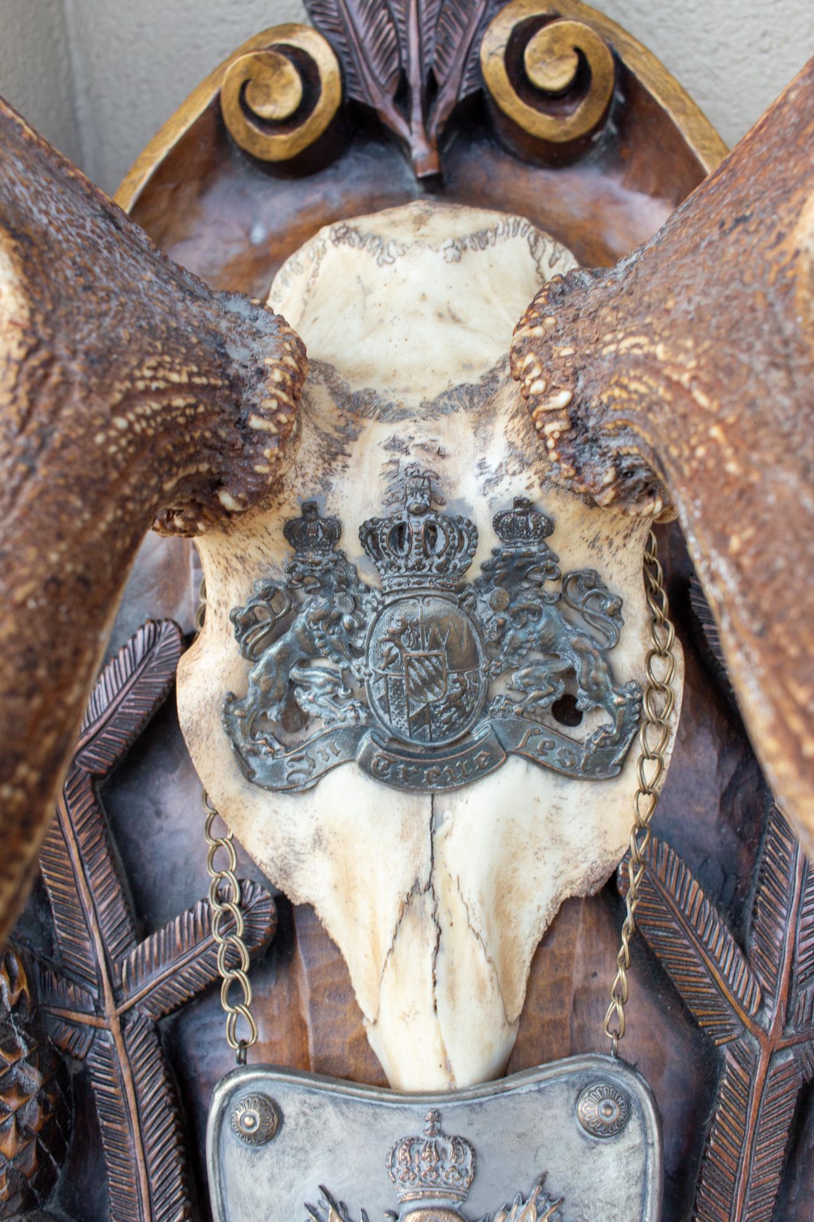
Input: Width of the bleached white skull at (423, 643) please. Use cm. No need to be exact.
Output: Looks like 15 cm.
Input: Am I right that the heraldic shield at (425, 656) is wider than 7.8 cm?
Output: Yes
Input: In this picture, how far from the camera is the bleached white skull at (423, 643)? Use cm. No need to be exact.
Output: Maybe 58 cm.
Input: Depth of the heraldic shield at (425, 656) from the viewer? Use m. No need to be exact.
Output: It's about 0.58 m away.
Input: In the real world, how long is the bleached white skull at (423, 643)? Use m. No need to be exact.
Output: Roughly 0.28 m.
